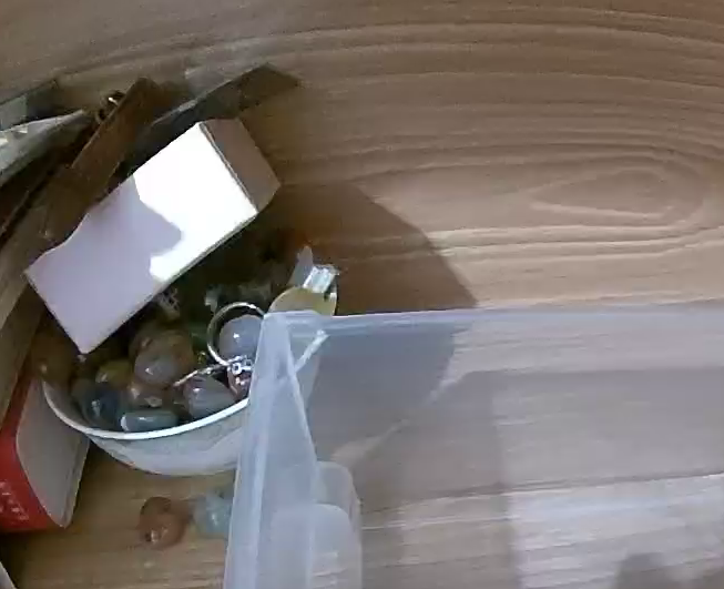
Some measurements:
Depth check: is the white box seen at (152, 234) in front of the wooden desk seen at (618, 123) from the camera's point of view? Answer yes or no.
Yes
How far away does the spot at (346, 82) sit from the point where this was shot? [mm] Answer in a sentence.
The distance between the lens and the spot at (346, 82) is 249 millimetres.
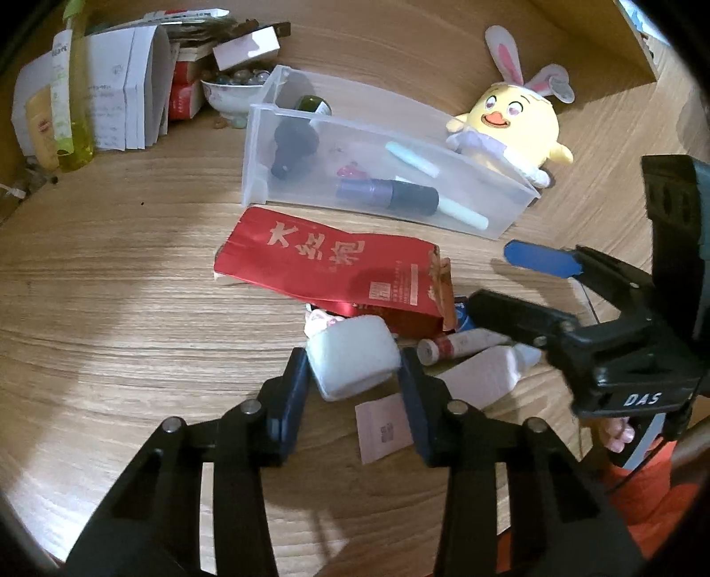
Depth check: is the white block seen at (352, 354) in front of the red tea pouch seen at (333, 266) from the camera's point of view? Answer yes or no.
Yes
How far away does the pink card seen at (384, 428) sit from the point where this was shot? [mm] Answer in a sentence.
The distance between the lens and the pink card seen at (384, 428) is 108 millimetres.
